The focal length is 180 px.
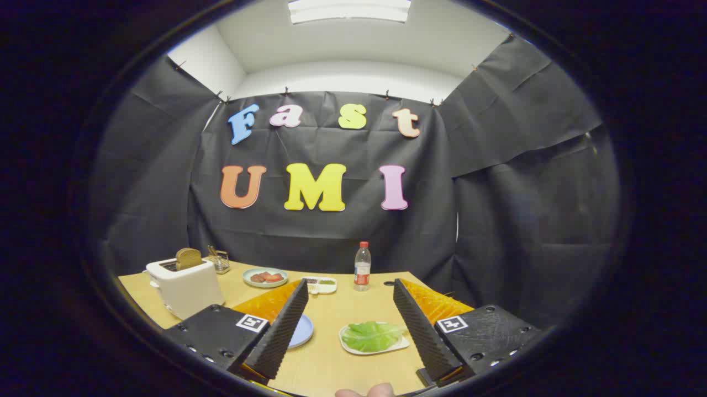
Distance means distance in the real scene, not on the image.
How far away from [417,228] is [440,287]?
1.745 ft

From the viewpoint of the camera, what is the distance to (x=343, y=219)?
1.045 metres

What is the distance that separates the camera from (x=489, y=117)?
0.696 meters

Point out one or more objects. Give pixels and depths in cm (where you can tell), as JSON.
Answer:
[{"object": "small white tray", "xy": [349, 347]}, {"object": "flat green leaf", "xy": [373, 336]}, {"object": "bottle", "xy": [362, 267], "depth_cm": 64.4}, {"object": "white toaster", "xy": [185, 286]}]

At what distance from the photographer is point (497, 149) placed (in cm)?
68.7

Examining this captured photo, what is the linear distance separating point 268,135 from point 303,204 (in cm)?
61.0

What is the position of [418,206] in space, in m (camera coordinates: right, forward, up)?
(0.385, 1.109, -0.037)

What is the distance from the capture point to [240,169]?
0.961 m

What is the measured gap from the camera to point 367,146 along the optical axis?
1.136 metres

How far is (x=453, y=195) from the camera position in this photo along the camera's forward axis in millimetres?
1089

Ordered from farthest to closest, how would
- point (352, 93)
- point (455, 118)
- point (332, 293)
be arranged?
1. point (352, 93)
2. point (455, 118)
3. point (332, 293)

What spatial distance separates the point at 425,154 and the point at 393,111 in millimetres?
456

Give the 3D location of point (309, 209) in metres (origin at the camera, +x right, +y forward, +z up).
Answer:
(-0.292, 1.028, -0.052)

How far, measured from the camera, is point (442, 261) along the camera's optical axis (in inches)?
40.61

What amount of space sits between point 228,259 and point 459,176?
1.648 metres

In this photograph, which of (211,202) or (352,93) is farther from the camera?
(352,93)

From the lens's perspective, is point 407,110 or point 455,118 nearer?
point 455,118

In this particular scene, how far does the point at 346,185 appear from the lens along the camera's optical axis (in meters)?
1.080
